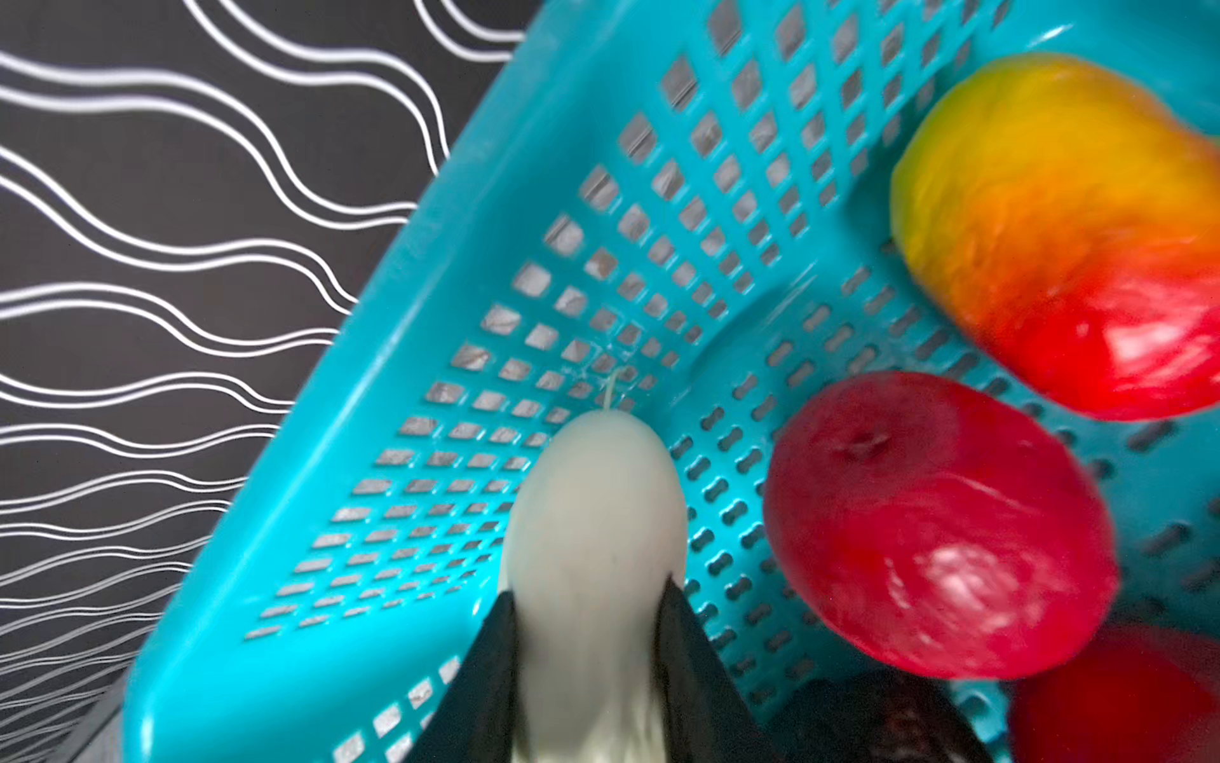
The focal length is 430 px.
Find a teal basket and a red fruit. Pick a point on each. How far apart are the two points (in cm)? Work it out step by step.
Teal basket: pixel (462, 264), depth ≈ 7.6 cm
Red fruit: pixel (938, 528), depth ≈ 7.6 cm
Gap in the image plane ≈ 9.6 cm
Depth gap = 7.6 - 7.6 = 0.0 cm
Distance = √(gap in the image plane² + depth gap²) = √(9.6² + 0.0²) = 9.6 cm
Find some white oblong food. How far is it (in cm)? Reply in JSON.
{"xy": [595, 503], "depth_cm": 9.2}
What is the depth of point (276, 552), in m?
0.104
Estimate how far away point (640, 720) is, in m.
0.080
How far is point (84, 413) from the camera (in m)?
0.185
